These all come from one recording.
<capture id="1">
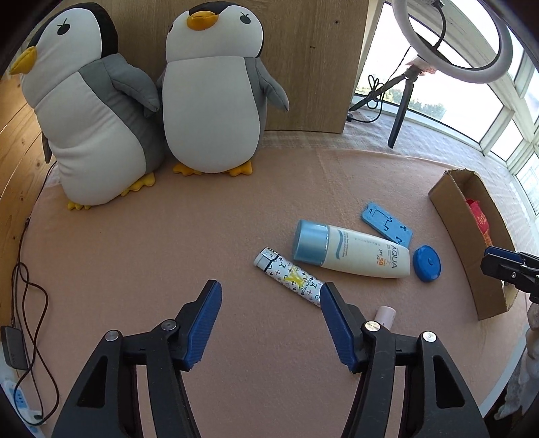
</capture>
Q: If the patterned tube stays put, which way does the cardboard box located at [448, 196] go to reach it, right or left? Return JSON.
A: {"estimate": "left"}
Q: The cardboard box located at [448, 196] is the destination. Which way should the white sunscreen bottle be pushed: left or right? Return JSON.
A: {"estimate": "right"}
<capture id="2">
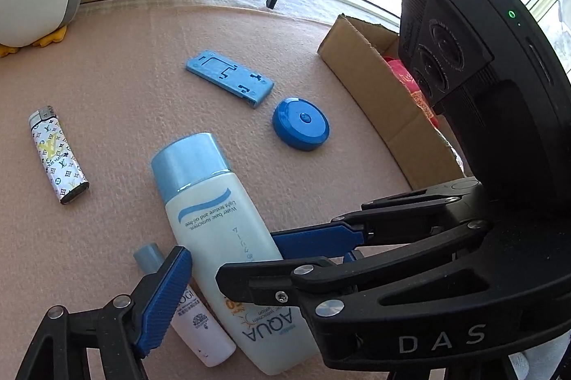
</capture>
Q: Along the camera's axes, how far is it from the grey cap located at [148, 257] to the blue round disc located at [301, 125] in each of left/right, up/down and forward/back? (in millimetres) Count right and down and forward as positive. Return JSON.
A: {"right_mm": 88, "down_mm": -85, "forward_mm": 81}
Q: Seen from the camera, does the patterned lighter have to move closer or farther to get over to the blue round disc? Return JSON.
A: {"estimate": "farther"}
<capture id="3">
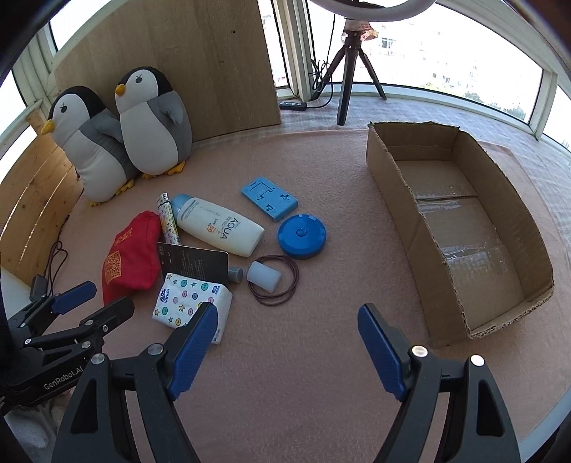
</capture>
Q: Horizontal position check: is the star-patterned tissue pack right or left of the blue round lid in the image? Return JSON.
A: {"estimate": "left"}
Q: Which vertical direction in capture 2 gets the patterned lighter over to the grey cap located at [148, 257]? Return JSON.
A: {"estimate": "down"}
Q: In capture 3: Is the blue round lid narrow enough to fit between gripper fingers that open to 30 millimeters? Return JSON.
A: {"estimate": false}
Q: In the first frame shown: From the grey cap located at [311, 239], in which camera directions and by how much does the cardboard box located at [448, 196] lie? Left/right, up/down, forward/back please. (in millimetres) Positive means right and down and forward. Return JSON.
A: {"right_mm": 250, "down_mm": -62, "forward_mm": 50}
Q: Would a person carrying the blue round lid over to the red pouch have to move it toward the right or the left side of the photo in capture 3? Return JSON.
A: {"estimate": "left"}
